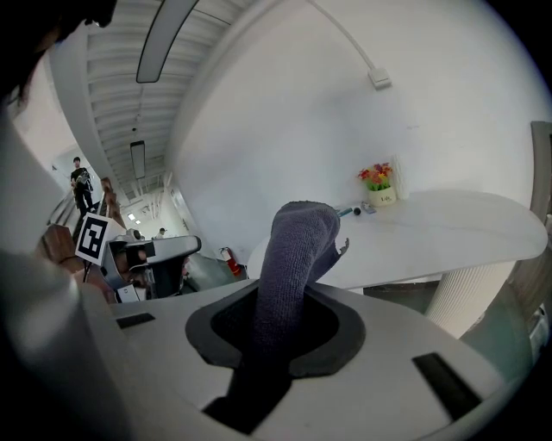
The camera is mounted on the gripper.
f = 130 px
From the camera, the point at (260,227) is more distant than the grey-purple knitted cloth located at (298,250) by one hundred sixteen centimetres.
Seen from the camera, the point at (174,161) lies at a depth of one hundred ninety-two centimetres.
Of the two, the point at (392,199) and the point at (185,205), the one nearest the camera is the point at (392,199).
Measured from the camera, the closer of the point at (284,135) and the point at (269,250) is the point at (269,250).
